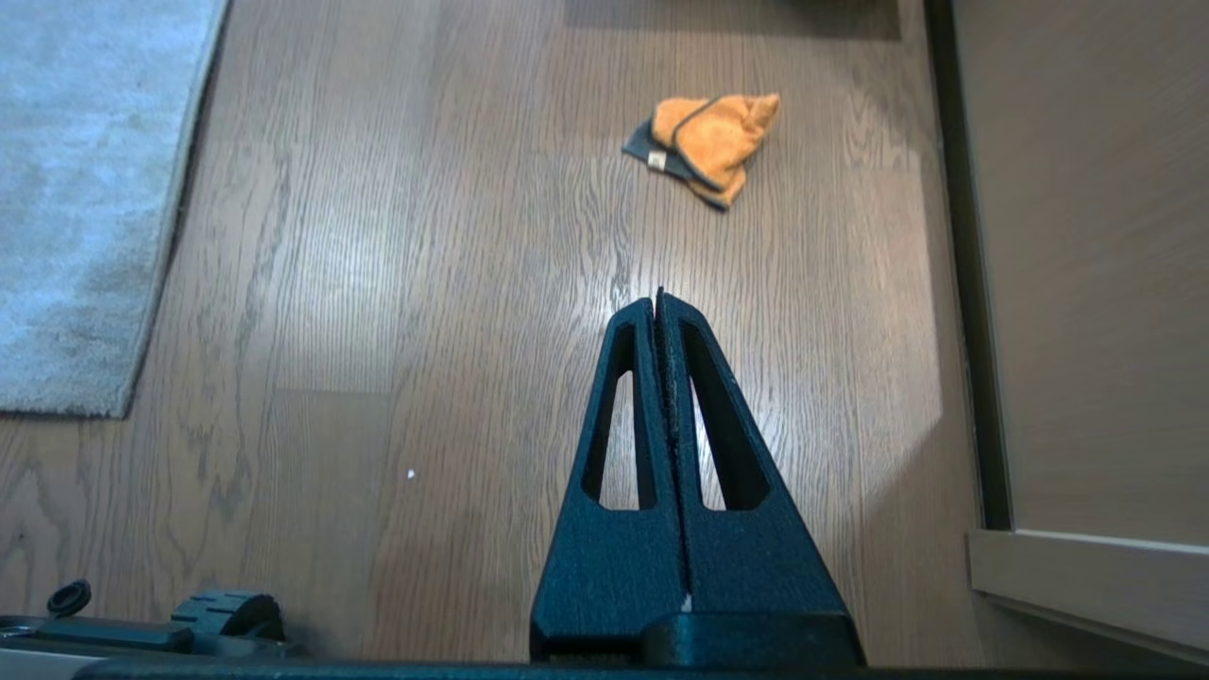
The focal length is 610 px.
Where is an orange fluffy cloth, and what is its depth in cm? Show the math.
Position in the image: (699, 138)
Edge pixels: (664, 100), (751, 153)
Size in pixels = √((751 − 664)² + (153 − 100)²) = 102 px
Physical size ≈ 12.2 cm
Depth = focal length × physical size / size in pixels = 610 × 12.2 / 102 = 73.0 cm
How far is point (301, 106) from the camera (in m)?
0.74
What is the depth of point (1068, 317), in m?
0.54
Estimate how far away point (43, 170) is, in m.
0.71
